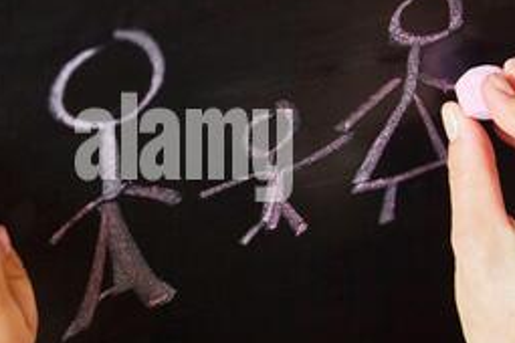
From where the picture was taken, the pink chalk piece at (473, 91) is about 60.0 cm away.
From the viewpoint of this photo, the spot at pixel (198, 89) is 59.7 cm away.
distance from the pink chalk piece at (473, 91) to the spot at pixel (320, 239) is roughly 9.5 cm
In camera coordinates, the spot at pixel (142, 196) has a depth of 60.2 cm.
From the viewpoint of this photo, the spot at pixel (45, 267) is 59.8 cm away.
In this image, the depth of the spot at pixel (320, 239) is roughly 61.6 cm.
